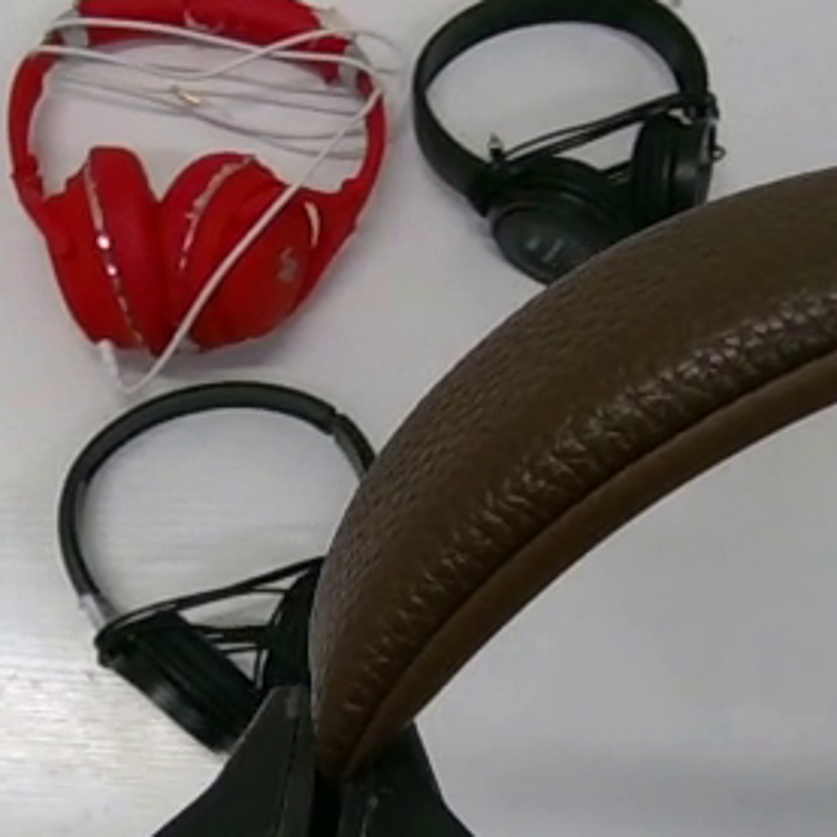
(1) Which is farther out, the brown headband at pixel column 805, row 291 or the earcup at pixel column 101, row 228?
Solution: The earcup is farther.
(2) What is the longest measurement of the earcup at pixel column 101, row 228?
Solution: 8 cm.
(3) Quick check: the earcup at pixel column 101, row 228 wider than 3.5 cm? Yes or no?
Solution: yes
